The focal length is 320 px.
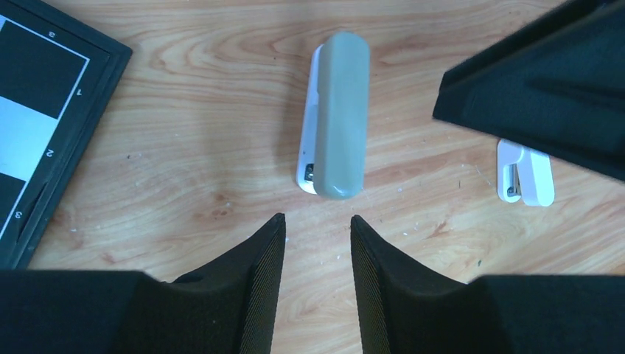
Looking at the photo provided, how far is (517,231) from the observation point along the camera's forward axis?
32.8 cm

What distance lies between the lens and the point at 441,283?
0.072 meters

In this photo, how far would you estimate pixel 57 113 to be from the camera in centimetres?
16.4

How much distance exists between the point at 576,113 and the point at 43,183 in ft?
0.813

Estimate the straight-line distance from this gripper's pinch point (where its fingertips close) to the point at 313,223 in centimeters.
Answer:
9.9

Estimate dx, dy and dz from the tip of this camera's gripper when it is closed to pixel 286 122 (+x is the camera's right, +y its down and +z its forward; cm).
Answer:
(-2.2, -6.0, 7.9)

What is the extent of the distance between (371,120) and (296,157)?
0.067 meters

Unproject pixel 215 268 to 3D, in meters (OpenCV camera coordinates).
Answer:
(-0.027, 0.023, 0.084)

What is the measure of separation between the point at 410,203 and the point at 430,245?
48 mm

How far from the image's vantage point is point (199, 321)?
50 mm

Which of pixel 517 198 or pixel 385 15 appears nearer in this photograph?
pixel 385 15

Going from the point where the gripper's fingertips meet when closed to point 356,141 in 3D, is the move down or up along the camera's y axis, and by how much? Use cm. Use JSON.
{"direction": "up", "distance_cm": 4.2}

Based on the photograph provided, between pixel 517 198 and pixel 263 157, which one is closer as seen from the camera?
pixel 263 157

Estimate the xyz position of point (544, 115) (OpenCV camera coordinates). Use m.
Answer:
(0.087, -0.025, 0.121)

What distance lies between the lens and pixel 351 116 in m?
0.192

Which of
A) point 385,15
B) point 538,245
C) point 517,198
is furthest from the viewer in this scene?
point 538,245

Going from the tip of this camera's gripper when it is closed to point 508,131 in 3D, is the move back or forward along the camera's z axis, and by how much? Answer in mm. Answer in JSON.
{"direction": "back", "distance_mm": 21}

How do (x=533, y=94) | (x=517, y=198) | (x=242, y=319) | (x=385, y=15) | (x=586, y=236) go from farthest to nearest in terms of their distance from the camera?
(x=586, y=236) > (x=517, y=198) > (x=385, y=15) > (x=533, y=94) > (x=242, y=319)

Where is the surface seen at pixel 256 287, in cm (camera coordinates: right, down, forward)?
(-1.6, 2.8, 8.2)

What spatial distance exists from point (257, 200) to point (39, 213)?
122mm

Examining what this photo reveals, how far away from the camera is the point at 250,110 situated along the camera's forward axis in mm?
218

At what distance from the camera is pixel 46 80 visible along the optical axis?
0.161 meters

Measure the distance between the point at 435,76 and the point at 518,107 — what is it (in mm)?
156

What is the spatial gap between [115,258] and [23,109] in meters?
0.098

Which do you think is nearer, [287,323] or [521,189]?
[287,323]

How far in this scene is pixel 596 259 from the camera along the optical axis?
15.13 inches

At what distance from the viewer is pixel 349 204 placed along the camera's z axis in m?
0.256
